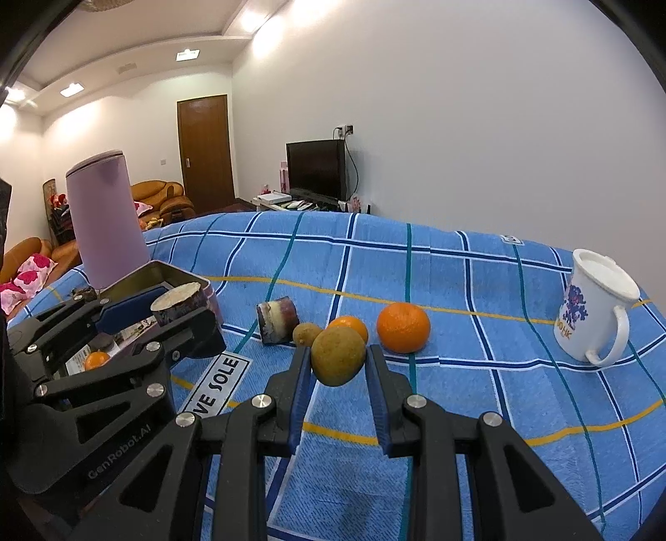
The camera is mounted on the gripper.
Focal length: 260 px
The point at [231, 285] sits 0.31 metres from the camera.
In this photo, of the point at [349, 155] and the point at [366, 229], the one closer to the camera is the point at [366, 229].
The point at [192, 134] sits 3.12 metres from the camera.
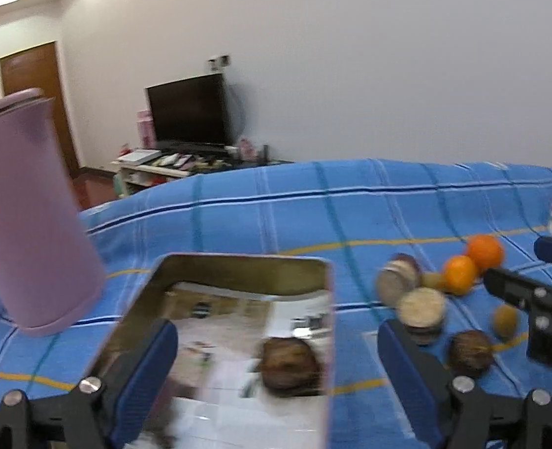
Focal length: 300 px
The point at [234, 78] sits 1.63 metres from the camera.
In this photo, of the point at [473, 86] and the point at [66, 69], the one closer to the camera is the point at [473, 86].
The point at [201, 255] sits 0.25 metres from the camera.
